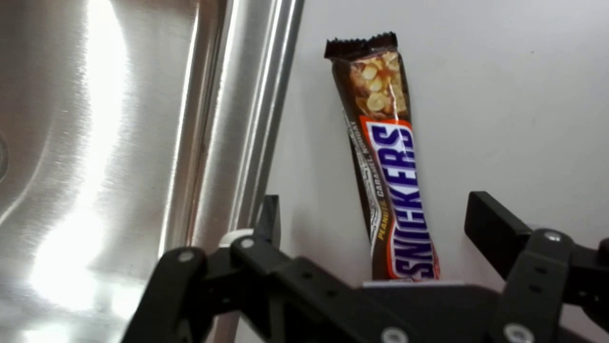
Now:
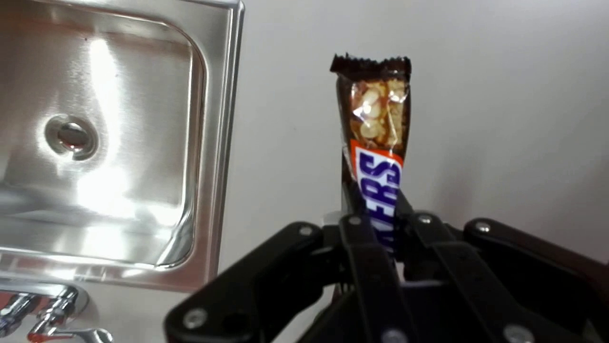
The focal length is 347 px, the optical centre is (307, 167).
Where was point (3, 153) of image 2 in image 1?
out of view
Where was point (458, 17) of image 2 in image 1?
out of view
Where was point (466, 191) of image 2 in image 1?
out of view
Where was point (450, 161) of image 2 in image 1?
out of view
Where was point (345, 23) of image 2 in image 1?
out of view
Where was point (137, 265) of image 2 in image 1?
out of view
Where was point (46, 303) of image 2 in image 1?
out of view
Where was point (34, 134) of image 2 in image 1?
out of view
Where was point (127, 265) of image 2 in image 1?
out of view
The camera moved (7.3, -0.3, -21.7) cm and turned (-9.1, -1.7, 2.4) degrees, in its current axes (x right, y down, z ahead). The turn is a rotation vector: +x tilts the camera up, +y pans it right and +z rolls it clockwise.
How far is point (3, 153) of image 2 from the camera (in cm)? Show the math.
Match in image 1: out of view, so can't triangulate
Depth ≈ 49.6 cm
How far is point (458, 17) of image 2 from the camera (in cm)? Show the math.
Match in image 1: out of view, so can't triangulate
Depth ≈ 35.1 cm
